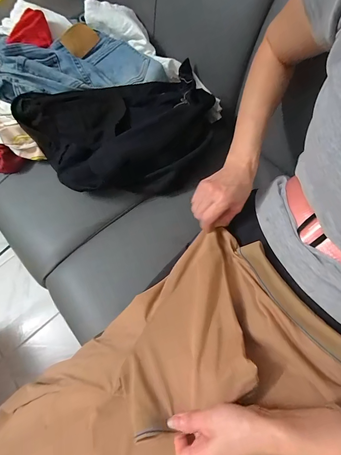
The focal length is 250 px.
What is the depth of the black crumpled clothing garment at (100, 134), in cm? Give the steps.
Opposite edges: (32, 139), (215, 100)
Real size ≈ 42.3 cm
Size in the image = √((215 − 32)² + (139 − 100)²) = 187 px
Depth = focal length × real size / size in the image = 250 × 42.3 / 187 = 56.6 cm
